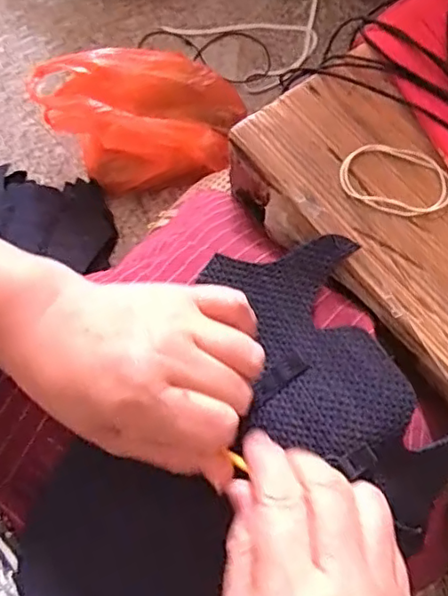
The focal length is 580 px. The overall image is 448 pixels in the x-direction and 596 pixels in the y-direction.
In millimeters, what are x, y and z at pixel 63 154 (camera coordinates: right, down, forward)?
(-234, -220, 864)

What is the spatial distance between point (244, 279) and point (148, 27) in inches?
28.19

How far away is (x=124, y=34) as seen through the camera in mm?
907

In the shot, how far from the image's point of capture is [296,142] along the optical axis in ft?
1.196

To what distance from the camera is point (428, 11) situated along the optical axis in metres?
0.376

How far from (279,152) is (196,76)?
50.2cm

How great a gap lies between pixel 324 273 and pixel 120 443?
0.147 m

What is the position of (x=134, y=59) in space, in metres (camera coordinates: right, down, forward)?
(-0.122, -0.334, 0.781)

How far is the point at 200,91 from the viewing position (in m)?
0.817

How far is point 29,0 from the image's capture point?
0.917 metres

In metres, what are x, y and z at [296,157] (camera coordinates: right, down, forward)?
(0.047, -0.093, 0.361)

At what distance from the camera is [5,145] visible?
87.0 cm

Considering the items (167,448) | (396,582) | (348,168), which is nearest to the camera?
(396,582)

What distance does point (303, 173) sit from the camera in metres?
0.359

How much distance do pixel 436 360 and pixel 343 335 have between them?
0.059 metres

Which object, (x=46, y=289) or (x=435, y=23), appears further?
(x=435, y=23)

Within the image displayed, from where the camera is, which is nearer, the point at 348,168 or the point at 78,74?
the point at 348,168

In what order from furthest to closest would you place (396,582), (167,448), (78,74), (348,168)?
(78,74) > (348,168) > (167,448) > (396,582)

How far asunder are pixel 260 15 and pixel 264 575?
2.884 ft

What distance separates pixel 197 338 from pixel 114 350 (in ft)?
0.129

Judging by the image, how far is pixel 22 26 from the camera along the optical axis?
0.909 m

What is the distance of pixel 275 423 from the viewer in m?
0.330
